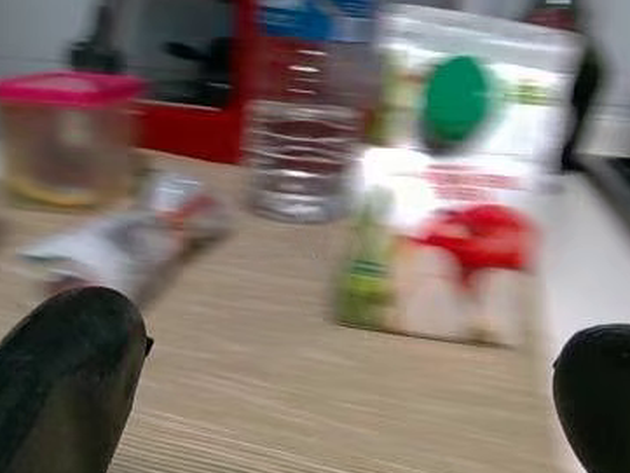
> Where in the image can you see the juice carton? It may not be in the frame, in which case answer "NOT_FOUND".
(x=451, y=173)
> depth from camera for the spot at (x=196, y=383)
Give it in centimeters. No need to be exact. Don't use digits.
Twenty-one centimetres
